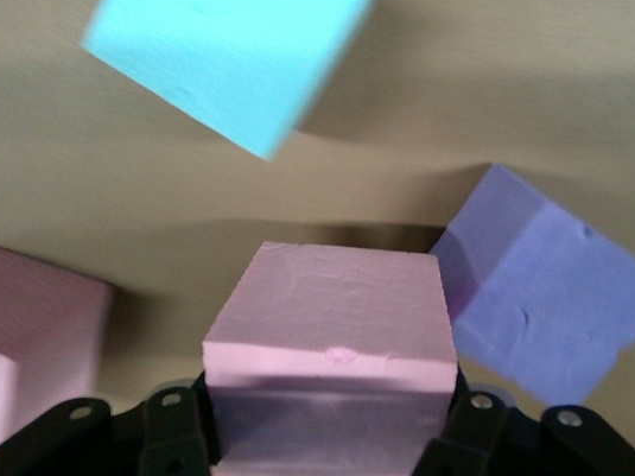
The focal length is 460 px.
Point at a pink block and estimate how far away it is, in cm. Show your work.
Location: (331, 357)
Endpoints: (204, 359), (456, 359)
Size in pixels = 456 - 204 = 252 px
Actual size ≈ 6.1 cm
Distance = focal length × actual size / size in pixels = 460 × 6.1 / 252 = 11.1 cm
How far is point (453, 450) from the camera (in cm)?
8.8
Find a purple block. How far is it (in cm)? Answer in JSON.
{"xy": [547, 298], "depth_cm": 15.3}
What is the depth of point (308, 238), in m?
0.208
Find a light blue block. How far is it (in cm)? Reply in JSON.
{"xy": [226, 12], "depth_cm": 12.5}
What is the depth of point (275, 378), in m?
0.111
